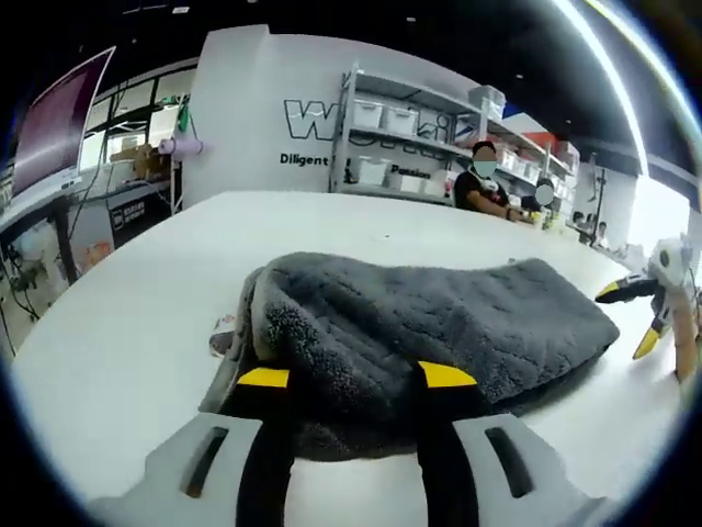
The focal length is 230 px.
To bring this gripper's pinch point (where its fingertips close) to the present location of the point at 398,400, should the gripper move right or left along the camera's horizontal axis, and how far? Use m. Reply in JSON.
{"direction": "right", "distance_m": 0.022}

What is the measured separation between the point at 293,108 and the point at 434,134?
1.78 meters

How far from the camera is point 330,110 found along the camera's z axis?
2.18 m

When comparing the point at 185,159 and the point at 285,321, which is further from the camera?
the point at 185,159

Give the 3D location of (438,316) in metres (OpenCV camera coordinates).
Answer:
(0.051, 0.033, 0.134)

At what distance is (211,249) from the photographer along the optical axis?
283 millimetres

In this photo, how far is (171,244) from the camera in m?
0.28

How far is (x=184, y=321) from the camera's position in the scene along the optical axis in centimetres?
14.8

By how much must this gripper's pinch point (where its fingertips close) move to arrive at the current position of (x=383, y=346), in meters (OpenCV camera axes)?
(0.017, -0.007, -0.009)

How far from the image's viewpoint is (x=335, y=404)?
89 millimetres

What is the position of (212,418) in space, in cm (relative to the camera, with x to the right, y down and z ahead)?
(-5.6, 6.1, 6.3)

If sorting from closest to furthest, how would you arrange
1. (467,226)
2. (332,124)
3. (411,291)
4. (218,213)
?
(411,291)
(218,213)
(467,226)
(332,124)

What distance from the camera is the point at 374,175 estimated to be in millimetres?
2176

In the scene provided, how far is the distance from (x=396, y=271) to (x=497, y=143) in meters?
3.93

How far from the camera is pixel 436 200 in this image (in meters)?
2.19

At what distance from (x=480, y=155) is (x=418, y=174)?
50.26 inches

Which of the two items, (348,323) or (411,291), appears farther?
(411,291)

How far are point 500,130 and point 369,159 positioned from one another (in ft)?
6.46

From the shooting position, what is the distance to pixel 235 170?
213.9cm

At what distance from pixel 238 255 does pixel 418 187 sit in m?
2.26

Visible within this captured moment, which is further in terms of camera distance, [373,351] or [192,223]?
[192,223]

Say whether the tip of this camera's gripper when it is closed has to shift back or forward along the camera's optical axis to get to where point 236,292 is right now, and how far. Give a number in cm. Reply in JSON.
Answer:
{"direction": "forward", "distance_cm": 7.6}

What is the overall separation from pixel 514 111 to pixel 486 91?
1.54 metres

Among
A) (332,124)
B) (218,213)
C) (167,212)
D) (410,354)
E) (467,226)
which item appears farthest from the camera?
(332,124)

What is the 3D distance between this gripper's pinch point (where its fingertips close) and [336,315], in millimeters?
23

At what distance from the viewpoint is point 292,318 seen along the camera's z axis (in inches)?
4.17

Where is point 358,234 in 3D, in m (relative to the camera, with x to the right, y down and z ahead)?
(0.005, -0.052, 0.422)
